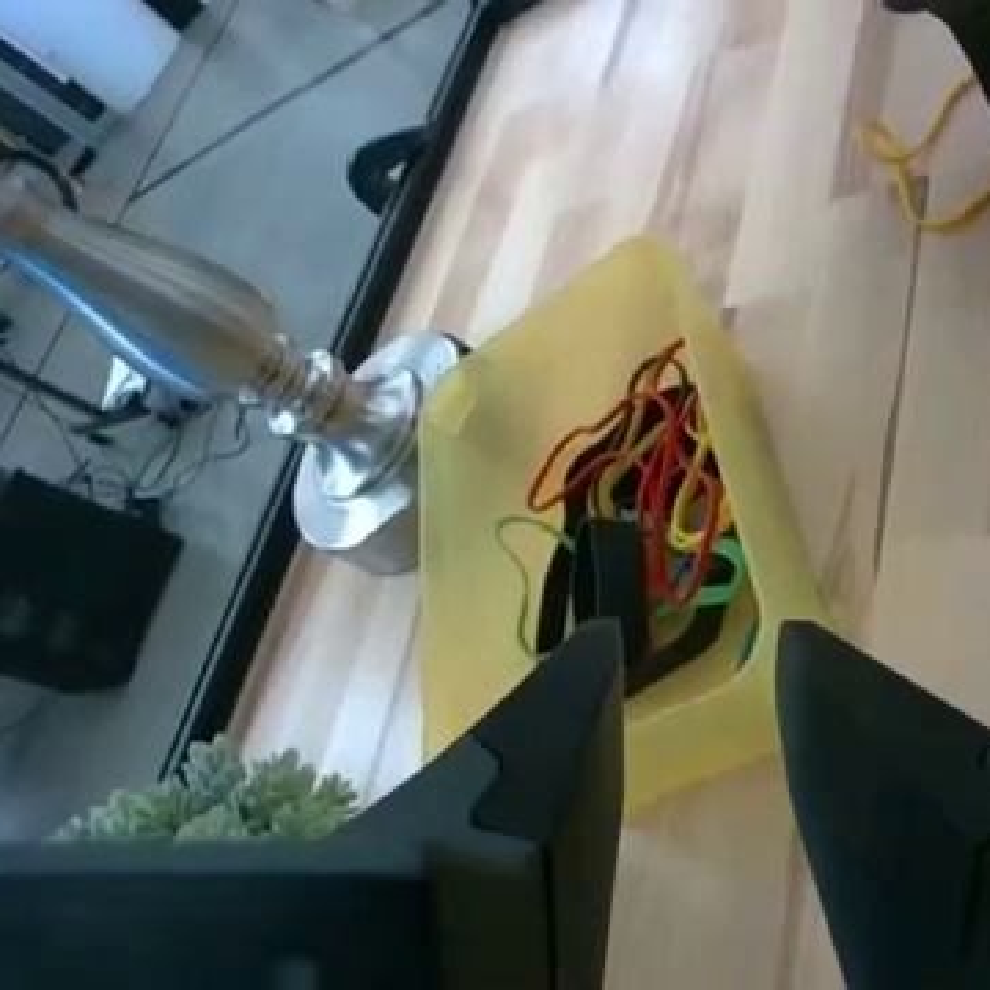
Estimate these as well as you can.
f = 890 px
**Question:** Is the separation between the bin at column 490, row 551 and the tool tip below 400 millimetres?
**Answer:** Yes.

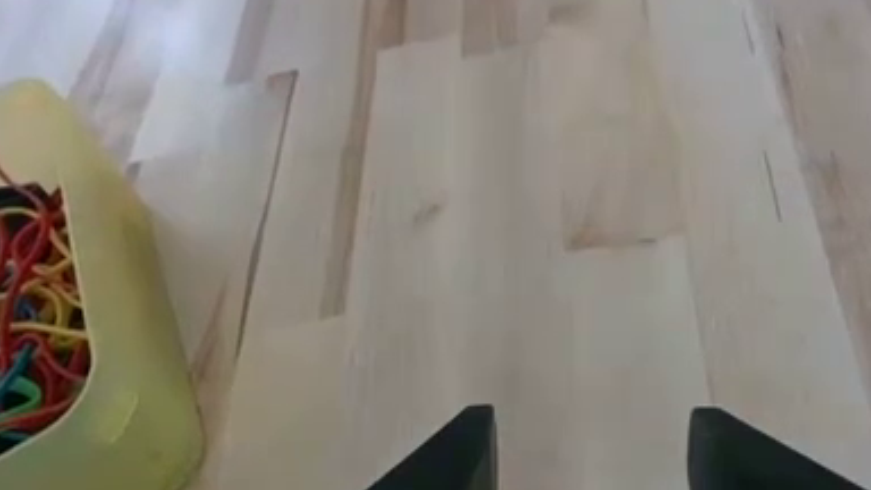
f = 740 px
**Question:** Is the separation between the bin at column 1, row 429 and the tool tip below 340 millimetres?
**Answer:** Yes.

